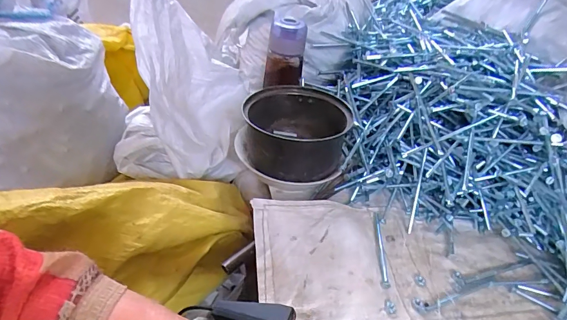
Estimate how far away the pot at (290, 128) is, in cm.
58.9
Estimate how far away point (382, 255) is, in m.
0.525
